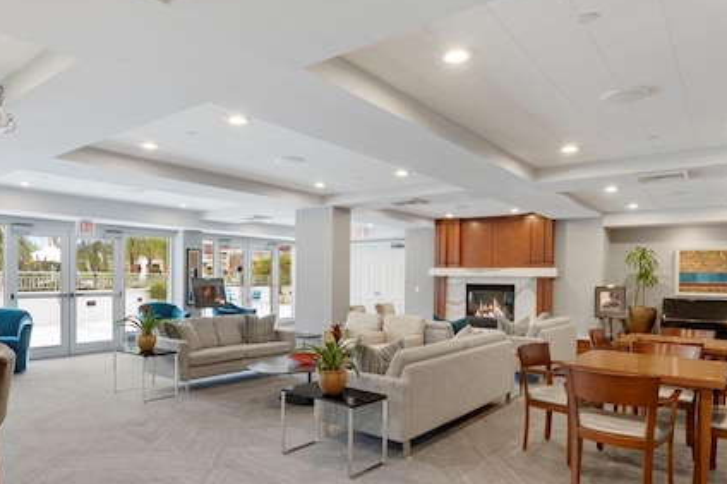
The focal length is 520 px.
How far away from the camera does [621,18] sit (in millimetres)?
2737

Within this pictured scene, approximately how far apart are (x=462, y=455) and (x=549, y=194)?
3840 mm

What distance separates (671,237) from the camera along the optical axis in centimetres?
963

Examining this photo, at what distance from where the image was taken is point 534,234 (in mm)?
9551

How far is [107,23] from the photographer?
2.26m

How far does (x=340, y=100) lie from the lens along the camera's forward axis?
3.26m

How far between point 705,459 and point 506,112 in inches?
103

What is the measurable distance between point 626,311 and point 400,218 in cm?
410

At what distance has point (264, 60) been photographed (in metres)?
2.64

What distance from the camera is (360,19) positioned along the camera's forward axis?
227 cm

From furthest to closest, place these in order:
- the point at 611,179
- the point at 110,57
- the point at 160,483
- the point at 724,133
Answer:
1. the point at 611,179
2. the point at 724,133
3. the point at 160,483
4. the point at 110,57

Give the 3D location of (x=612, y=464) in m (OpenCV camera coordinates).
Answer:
(1.79, 1.61, 3.78)

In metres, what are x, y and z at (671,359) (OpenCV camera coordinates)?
(2.37, 0.93, 4.18)

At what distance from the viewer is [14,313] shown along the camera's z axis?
6907 millimetres

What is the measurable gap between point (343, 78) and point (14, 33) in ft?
5.45

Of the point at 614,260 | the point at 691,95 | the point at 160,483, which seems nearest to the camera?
the point at 160,483

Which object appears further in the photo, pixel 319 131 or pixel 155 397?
pixel 155 397

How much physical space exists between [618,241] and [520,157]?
5687mm

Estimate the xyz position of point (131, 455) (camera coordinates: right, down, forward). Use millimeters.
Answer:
(-1742, 1596, 3630)

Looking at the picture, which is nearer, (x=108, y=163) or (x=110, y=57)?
(x=110, y=57)

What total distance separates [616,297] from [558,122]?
219 inches

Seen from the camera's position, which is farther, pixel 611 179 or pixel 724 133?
pixel 611 179

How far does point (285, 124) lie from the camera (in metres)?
3.70
